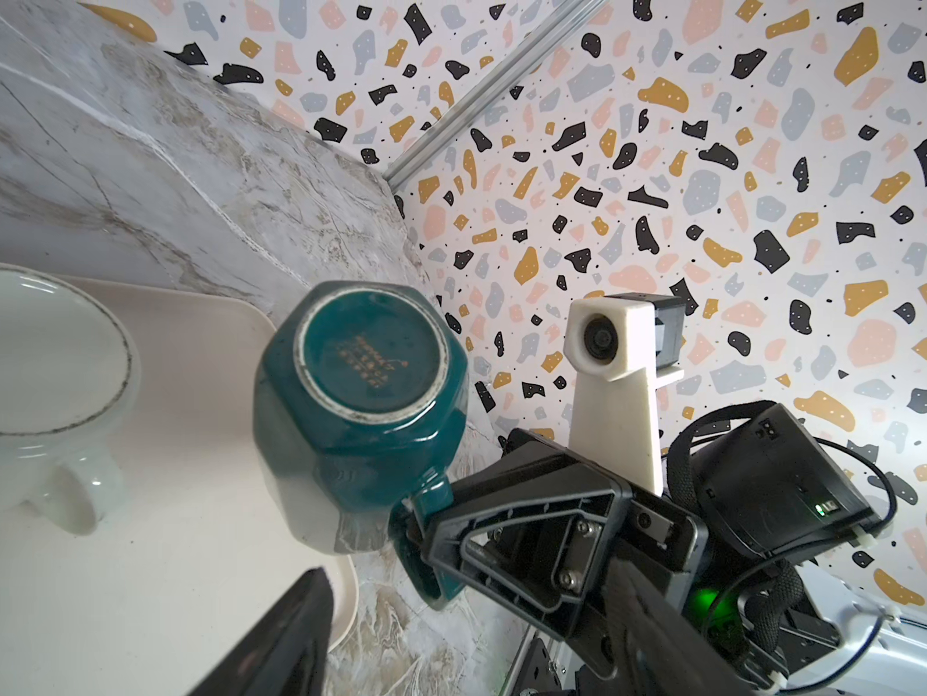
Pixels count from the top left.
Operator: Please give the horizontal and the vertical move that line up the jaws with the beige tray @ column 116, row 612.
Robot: left by 18.8 cm, down by 11.4 cm
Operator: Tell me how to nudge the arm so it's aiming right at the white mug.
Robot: left by 17.6 cm, up by 1.7 cm
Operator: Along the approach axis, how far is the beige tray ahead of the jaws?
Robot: approximately 6.6 cm
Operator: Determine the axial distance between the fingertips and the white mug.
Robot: approximately 7.7 cm
